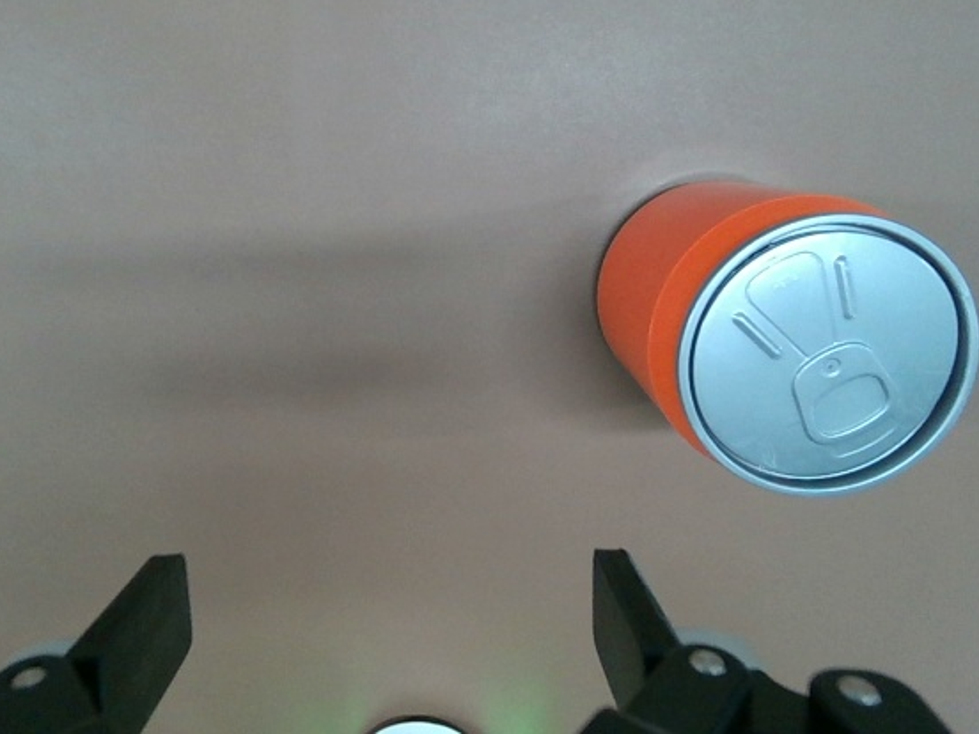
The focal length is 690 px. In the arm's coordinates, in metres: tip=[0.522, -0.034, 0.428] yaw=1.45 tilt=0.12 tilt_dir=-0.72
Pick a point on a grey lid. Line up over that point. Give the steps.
Grey lid: at (832, 339)
Where the gripper would land: (454, 272)
Offset right in the image ≈ 0.217 m
Offset up in the image ≈ -0.006 m
Image right, in the arm's axes = (cos(yaw), sin(yaw)) = (cos(1.45), sin(1.45)) = (0.121, 0.993)
Image up, in the arm's axes = (-sin(yaw), cos(yaw)) = (-0.993, 0.121)
Move = offset right * image right + offset up * image up = 0.217 * (0.121, 0.993) + (-0.006) * (-0.993, 0.121) = (0.032, 0.215) m
Goal = tip + move = (0.522, -0.034) + (0.032, 0.215) = (0.554, 0.181) m
Distance to move = sqrt(0.032^2 + 0.215^2) = 0.217 m
Lined up to begin with (within 0.02 m)? 0.217 >= 0.02, so no
